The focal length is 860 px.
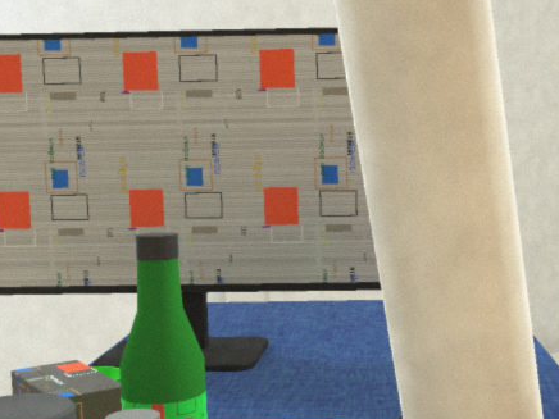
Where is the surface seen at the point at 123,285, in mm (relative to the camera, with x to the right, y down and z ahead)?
(-217, 107, 1242)

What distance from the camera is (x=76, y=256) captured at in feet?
4.092

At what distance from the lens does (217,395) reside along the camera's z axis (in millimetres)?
1041

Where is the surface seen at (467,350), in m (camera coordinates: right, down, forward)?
(0.075, 0.056, 0.337)

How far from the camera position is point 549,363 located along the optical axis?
1118 mm

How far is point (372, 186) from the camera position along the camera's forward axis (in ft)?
1.134

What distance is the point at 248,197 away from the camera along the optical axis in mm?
1209

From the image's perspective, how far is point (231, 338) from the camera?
4.272 feet

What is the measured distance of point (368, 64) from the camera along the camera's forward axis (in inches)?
12.93

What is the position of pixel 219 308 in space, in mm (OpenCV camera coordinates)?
(-109, 183, 1612)

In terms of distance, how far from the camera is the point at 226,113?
1.204 meters

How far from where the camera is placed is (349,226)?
119.4 cm
